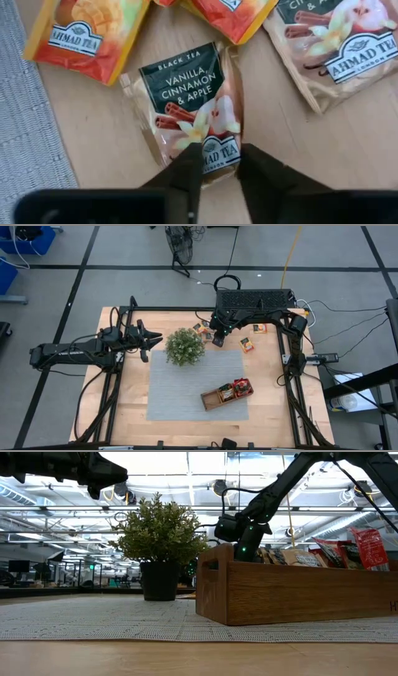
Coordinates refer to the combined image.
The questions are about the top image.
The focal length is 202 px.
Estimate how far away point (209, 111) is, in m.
0.096
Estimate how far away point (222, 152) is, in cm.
9.7
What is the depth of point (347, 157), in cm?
9.6
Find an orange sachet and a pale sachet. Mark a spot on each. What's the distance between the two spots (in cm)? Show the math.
Orange sachet: at (81, 37), depth ≈ 10.0 cm
Pale sachet: at (193, 106), depth ≈ 9.7 cm
Offset in the image plane ≈ 6.6 cm
Depth offset = 10.0 − 9.7 = 0.3 cm
Distance = √(offset in the image plane² + depth offset²) = √(6.6² + 0.3²) = 6.6 cm
